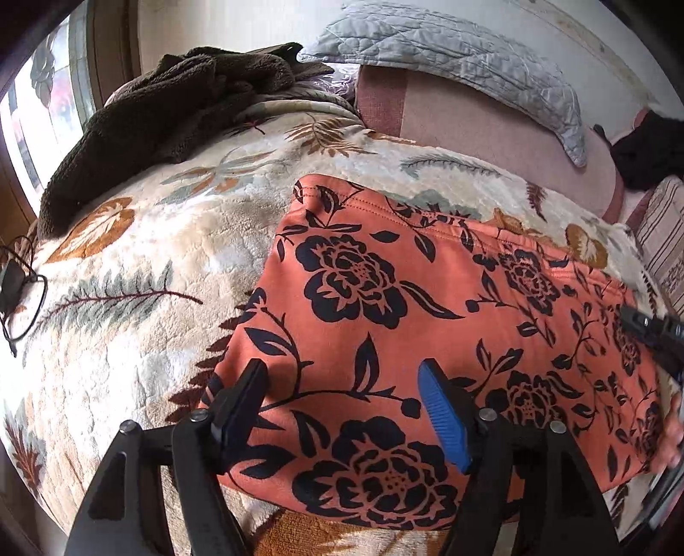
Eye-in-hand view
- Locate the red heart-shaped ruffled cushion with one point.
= red heart-shaped ruffled cushion not found
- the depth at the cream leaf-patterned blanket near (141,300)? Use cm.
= 16.5
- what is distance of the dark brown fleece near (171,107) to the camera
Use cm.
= 26.6
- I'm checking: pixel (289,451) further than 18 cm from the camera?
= no
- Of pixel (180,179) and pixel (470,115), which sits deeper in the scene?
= pixel (470,115)
